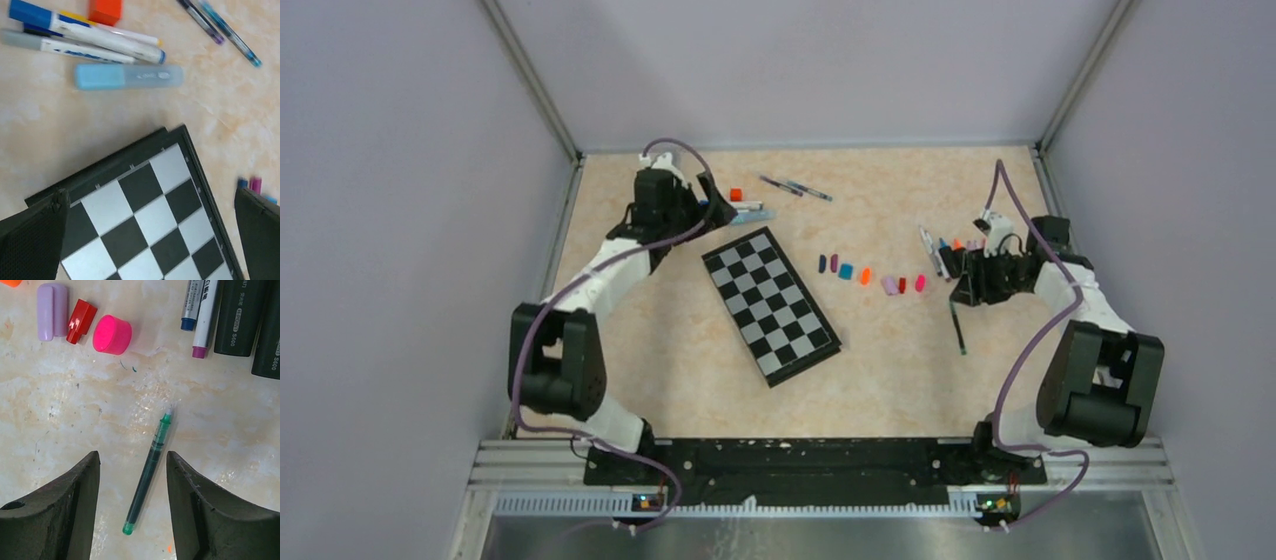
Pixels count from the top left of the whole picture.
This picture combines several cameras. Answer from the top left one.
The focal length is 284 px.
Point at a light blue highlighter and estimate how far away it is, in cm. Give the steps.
Location: (127, 75)
Edge pixels: (129, 64), (129, 88)
Size in the image = 88 − 64 = 24 px
Physical size ≈ 2.3 cm
Distance from the camera = focal length × physical size ÷ size in the image = 284 × 2.3 ÷ 24 = 27.2 cm
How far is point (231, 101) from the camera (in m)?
0.364
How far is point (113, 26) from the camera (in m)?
0.282
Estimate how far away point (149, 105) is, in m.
0.304
